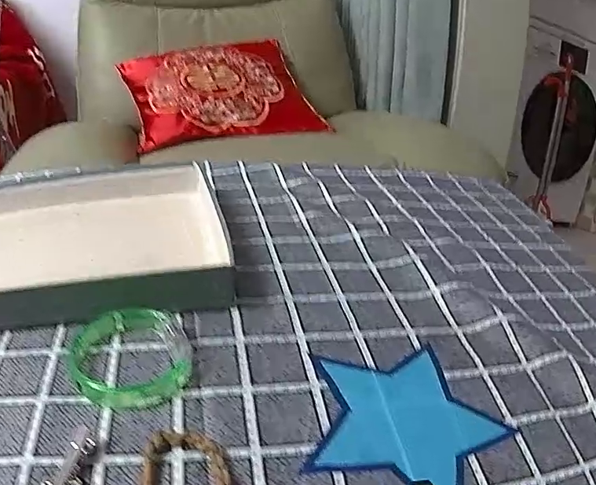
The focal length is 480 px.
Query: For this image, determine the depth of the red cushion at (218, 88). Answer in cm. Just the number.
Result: 104.8
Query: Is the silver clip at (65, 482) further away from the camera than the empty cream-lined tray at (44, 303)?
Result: no
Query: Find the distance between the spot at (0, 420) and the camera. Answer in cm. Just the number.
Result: 21.6
